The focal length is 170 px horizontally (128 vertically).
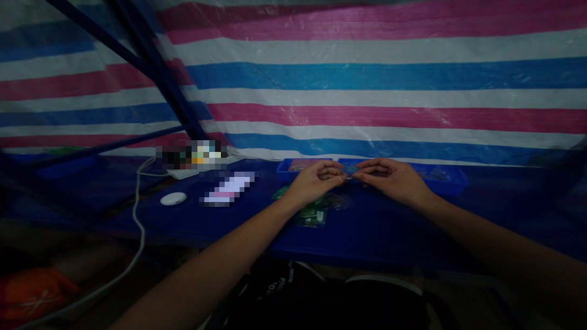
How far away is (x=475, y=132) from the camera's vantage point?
1.472 ft

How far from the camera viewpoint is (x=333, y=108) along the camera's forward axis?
1.678ft

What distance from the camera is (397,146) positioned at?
0.530 metres

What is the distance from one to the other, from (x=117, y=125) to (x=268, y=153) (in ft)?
2.039

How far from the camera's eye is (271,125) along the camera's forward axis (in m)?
0.604

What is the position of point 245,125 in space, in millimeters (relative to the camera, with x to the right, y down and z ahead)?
(-162, -182, 658)

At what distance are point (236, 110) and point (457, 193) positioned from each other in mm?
688

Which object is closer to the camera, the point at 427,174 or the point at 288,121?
the point at 427,174

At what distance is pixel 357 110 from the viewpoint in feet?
1.642

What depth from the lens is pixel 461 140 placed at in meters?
0.462

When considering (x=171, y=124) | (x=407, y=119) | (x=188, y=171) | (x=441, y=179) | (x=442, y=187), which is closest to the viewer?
(x=442, y=187)

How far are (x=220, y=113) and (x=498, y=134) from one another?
2.899 feet

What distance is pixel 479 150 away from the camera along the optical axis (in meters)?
0.451

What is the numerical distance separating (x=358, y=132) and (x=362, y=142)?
0.156ft

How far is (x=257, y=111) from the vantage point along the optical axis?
575 millimetres

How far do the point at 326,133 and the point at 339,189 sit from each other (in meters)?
0.255

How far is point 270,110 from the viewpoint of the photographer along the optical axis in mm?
544

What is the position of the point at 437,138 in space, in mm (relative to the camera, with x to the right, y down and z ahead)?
(443, -111, 481)

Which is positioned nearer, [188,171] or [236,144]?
[188,171]

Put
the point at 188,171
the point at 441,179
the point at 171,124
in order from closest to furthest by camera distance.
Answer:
the point at 441,179
the point at 188,171
the point at 171,124

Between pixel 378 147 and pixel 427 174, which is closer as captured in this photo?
pixel 427 174

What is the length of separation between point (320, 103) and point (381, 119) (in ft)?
0.637

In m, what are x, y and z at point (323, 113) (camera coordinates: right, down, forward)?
(0.092, -0.203, 0.524)
